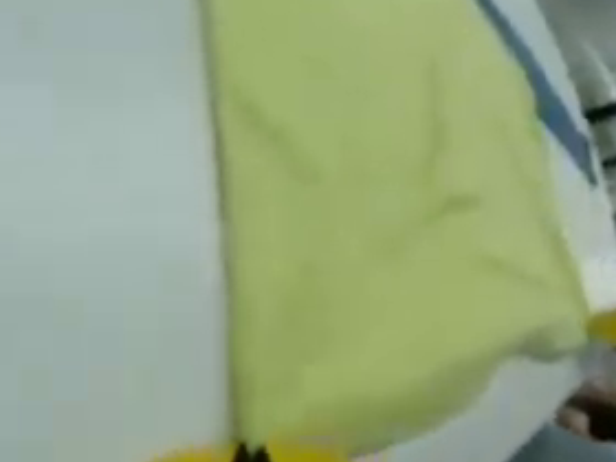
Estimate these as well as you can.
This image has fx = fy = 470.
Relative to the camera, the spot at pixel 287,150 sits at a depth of 6.4 inches.
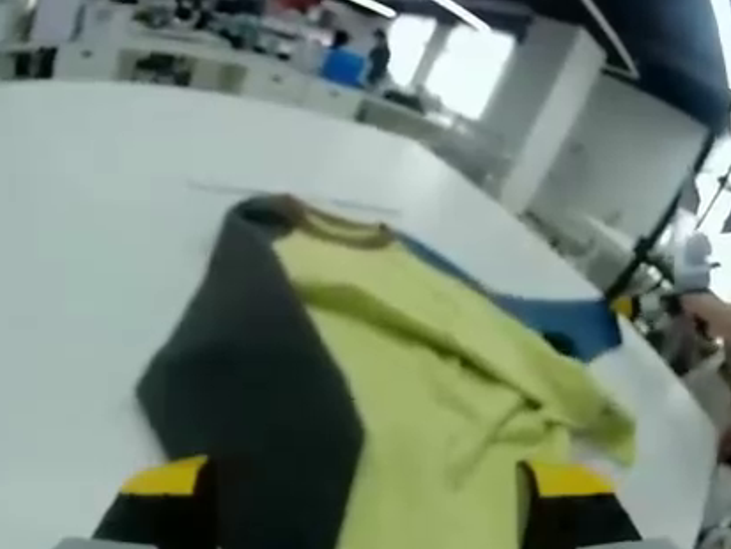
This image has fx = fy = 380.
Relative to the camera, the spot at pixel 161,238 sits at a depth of 11.1 inches.
